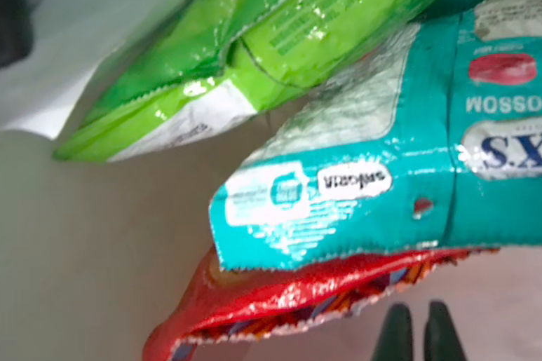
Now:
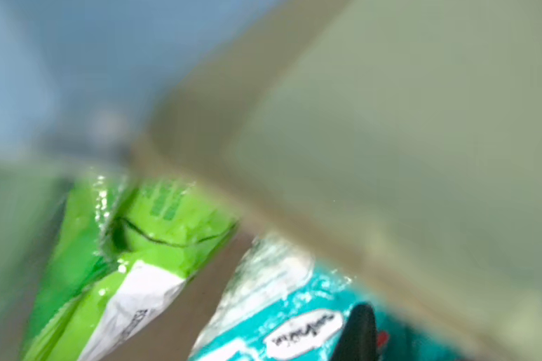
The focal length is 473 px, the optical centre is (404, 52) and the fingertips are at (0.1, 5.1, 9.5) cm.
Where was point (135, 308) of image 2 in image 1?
[201, 121]
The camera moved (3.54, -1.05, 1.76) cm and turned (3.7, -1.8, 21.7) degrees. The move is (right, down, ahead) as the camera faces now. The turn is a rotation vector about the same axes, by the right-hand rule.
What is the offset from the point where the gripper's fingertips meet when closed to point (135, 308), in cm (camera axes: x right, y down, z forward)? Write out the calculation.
Match in image 1: (201, 121)
Lens distortion: small
Corrected for the turn = (201, 121) rotated by (-3.7, 1.8, -21.7) degrees = (260, 219)
Shift in x = 260 - 135 = 125 px
Pixels from centre = 260 - 404 = -144 px
Depth = (focal length * move right - pixels from centre * move ahead) / shift = (473 * 3.54 - (-144) * 1.76) / 125 = (1674.42 - (-253.44)) / 125 = 1927.86 / 125 = 15.4 cm
Right of the camera ~ -8.8 cm
Down from the camera ~ 7.8 cm
Offset = (right, down, depth) - fingertips = (-8.8, 7.8, 15.4) - (0.1, 5.1, 9.5) = (-8.9, 2.7, 5.9) cm
Between the fingers? no
